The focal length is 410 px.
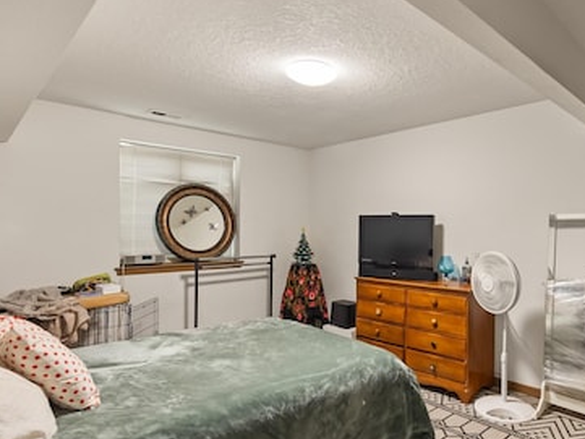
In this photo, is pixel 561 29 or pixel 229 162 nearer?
pixel 561 29

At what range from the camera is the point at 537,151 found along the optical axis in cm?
304

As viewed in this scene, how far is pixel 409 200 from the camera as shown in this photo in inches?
162

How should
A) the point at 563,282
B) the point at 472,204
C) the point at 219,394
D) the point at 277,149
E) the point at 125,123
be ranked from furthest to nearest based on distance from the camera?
the point at 277,149 > the point at 125,123 > the point at 472,204 > the point at 563,282 > the point at 219,394

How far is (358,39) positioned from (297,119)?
5.74 feet

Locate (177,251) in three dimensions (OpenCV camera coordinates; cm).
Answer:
(-109, 34, 444)

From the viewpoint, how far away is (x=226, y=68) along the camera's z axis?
2823 mm

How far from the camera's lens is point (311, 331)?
113 inches

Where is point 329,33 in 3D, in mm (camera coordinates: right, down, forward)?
(224, -993, 2206)

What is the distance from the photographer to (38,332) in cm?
197

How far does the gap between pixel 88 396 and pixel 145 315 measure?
2307mm

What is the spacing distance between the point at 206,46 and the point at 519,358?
331 centimetres

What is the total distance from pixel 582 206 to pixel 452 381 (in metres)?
1.74

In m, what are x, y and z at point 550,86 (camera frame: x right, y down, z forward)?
(1.36, -0.70, 1.92)

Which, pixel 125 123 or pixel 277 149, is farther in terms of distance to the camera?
pixel 277 149

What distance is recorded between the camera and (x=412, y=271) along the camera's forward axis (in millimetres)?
3698

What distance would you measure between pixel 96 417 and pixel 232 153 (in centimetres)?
346

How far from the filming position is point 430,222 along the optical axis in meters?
3.62

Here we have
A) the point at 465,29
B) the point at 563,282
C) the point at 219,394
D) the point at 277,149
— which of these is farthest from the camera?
the point at 277,149

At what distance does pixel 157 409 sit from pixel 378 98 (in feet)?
8.48

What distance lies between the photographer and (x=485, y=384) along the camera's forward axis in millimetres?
3233

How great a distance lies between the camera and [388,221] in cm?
401

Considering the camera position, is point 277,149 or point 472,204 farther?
point 277,149
